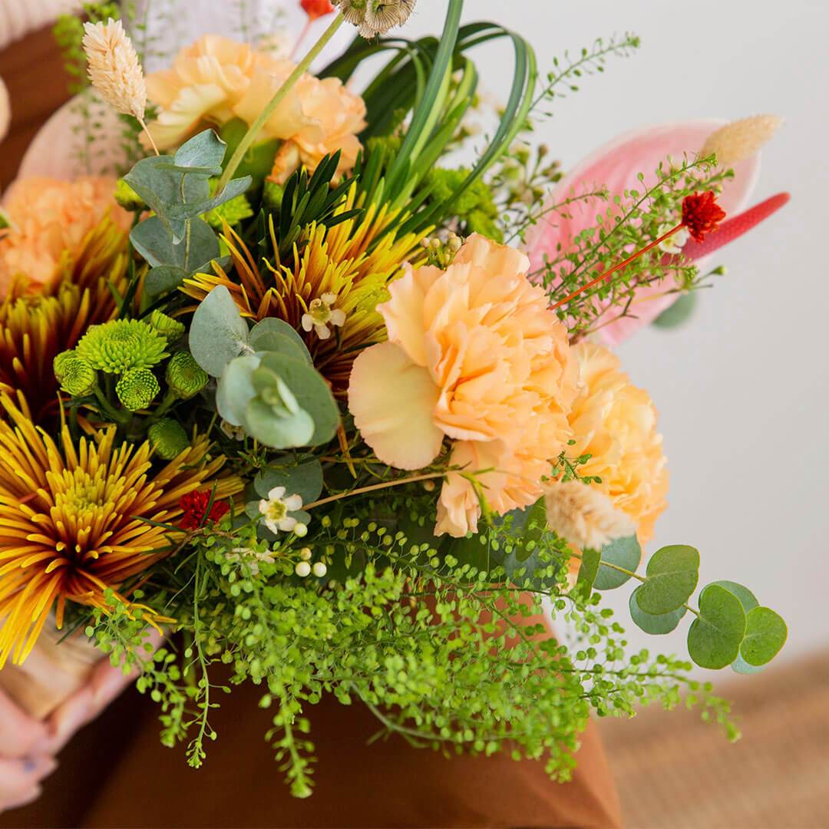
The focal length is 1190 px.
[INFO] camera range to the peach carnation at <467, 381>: 0.305 m
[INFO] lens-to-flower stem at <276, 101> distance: 0.313 m
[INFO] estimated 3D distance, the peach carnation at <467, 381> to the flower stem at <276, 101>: 0.090 m
